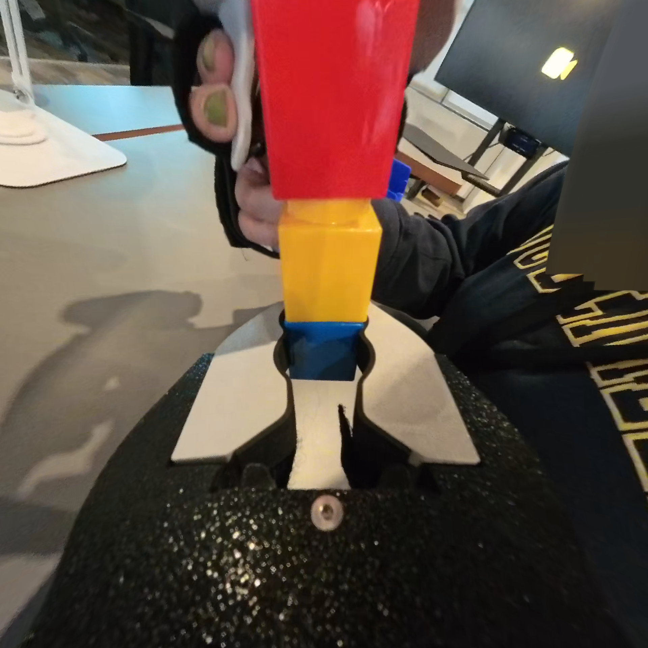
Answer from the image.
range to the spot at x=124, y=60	2550 mm
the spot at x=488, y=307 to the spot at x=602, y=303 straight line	72 mm
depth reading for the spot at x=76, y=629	38 mm
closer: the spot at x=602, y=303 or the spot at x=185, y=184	The spot at x=602, y=303
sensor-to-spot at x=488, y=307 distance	240 mm
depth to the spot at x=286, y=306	101 mm
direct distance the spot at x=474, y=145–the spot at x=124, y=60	3792 mm
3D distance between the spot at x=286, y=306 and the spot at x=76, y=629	82 mm
